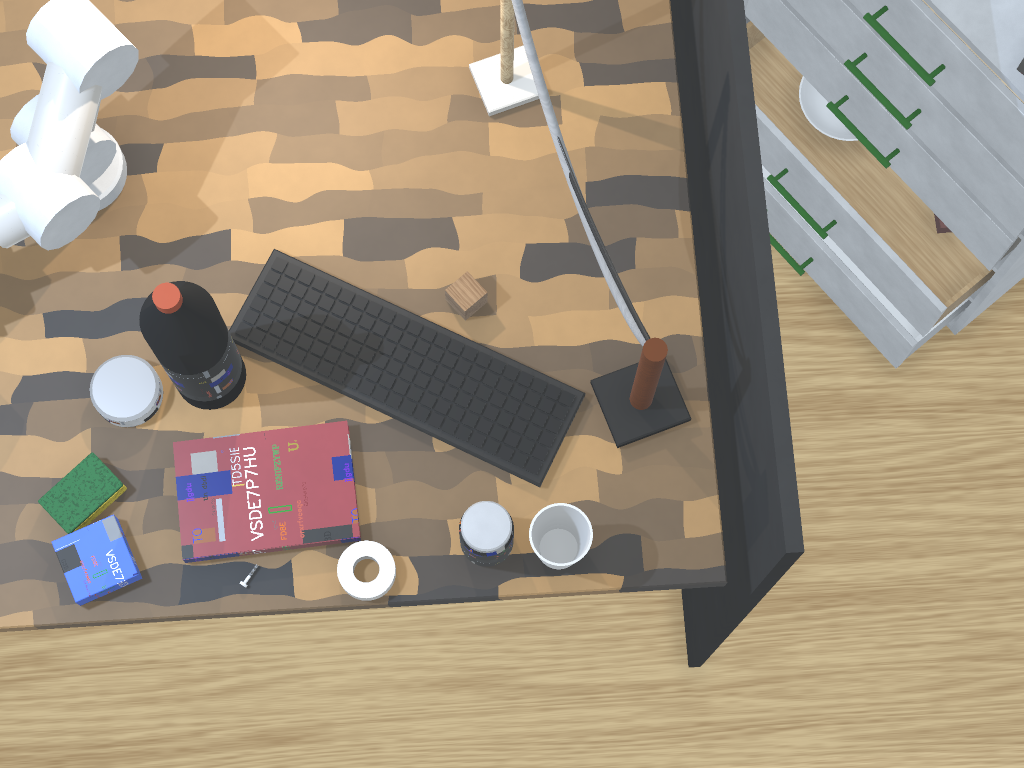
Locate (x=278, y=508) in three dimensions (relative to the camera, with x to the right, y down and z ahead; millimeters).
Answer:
(-281, 150, 2161)

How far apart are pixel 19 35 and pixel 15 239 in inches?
16.21

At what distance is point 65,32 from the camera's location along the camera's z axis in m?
2.024

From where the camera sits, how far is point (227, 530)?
7.064ft

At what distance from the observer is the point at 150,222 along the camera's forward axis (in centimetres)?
228.2

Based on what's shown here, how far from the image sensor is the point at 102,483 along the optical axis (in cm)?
216.1

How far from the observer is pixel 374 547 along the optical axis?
2151 mm

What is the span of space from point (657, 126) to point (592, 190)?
123mm

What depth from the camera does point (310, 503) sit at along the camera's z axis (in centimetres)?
216.3

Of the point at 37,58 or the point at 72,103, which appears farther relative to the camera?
the point at 37,58

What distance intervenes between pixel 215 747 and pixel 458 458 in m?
0.938

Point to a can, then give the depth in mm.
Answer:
[126, 391], 2185 mm

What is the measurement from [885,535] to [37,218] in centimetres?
156.6

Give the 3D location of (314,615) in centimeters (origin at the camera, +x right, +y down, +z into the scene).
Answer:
(-32.4, 38.0, 294.4)

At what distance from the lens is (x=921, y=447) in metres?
3.029

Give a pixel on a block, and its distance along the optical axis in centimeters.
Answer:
(466,295), 221.9 centimeters

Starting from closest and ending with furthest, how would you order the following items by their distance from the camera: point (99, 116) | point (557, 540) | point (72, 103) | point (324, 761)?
point (72, 103), point (557, 540), point (99, 116), point (324, 761)

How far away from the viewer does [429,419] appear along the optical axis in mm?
2197

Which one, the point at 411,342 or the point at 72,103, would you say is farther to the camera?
the point at 411,342
